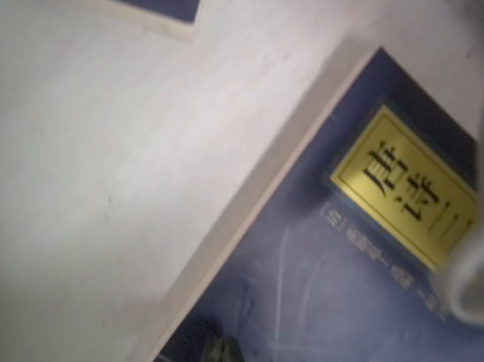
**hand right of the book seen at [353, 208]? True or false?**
False

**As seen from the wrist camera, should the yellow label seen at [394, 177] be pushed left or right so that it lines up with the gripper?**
Left

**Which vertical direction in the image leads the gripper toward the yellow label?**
Up

